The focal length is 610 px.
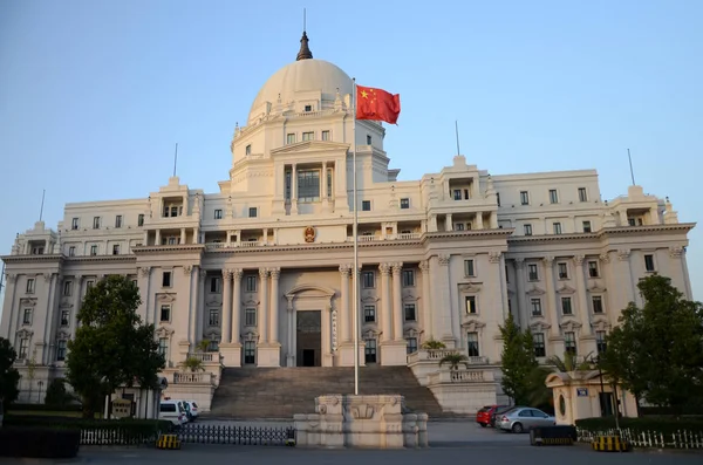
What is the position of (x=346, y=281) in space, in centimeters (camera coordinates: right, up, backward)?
(-51, -476, -5903)

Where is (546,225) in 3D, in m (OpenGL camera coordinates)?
(19.54, 0.70, -61.19)

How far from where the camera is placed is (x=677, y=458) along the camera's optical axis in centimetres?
1998

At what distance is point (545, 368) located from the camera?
143 feet

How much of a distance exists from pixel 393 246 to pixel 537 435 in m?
34.1

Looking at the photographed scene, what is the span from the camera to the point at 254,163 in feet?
218

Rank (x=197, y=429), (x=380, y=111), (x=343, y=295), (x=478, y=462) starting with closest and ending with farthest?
(x=478, y=462) → (x=197, y=429) → (x=380, y=111) → (x=343, y=295)

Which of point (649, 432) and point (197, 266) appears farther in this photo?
point (197, 266)

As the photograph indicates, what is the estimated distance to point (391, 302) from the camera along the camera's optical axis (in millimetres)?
59156

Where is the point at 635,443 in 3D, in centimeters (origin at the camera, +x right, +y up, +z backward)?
(1091, -810, -2345)

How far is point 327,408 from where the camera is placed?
82.1 ft

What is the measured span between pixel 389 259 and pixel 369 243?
2.51 metres

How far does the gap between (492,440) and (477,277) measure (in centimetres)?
2868

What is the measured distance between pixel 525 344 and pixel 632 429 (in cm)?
2535

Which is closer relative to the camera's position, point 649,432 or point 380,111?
point 649,432

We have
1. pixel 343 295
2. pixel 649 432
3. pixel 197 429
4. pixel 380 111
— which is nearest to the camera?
pixel 649 432

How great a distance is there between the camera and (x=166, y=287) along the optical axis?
2338 inches

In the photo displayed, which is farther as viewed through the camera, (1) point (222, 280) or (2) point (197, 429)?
(1) point (222, 280)

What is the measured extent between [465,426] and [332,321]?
24.0 metres

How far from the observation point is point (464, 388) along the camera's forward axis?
43.8 meters

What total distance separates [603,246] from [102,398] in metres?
46.5

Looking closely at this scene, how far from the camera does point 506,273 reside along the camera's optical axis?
60031 millimetres

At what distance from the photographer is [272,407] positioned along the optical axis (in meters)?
42.9
